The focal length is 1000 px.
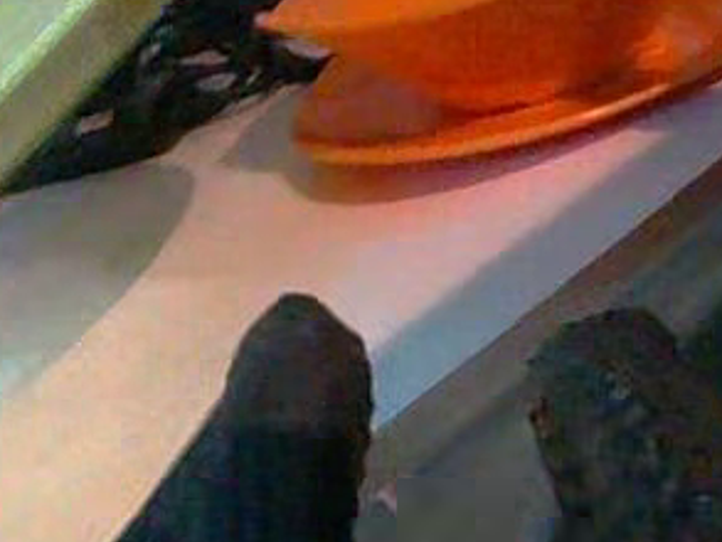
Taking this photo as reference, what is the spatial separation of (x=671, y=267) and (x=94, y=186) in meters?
0.34

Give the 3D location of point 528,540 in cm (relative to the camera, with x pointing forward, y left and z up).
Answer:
(17.7, -3.1, -4.9)

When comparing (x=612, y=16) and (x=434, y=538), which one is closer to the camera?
(x=434, y=538)

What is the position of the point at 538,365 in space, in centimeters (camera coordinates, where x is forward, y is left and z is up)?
(10.2, -1.9, -1.0)

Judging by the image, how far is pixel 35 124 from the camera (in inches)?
6.58

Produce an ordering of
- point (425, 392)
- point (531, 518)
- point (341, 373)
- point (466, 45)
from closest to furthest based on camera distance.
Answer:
point (341, 373) → point (531, 518) → point (425, 392) → point (466, 45)

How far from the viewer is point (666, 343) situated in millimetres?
90

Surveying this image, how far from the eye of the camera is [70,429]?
277mm

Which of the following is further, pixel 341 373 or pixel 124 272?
pixel 124 272

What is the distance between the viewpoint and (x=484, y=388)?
0.711 ft

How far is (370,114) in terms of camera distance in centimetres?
39.9

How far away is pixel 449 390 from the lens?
0.22 metres

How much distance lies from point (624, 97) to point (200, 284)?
6.07 inches

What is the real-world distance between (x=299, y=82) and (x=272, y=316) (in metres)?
0.45

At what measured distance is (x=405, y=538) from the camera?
185 mm

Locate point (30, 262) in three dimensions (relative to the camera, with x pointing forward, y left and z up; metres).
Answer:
(0.434, 0.144, 0.004)

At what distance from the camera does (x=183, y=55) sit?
582mm

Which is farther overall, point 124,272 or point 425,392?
point 124,272

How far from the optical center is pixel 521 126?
32.2 cm

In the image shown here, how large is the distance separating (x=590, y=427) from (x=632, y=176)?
21.5 centimetres

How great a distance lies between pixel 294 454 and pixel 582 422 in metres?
0.03

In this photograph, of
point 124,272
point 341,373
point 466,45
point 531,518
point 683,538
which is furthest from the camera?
point 124,272

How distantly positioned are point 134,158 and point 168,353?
241 millimetres
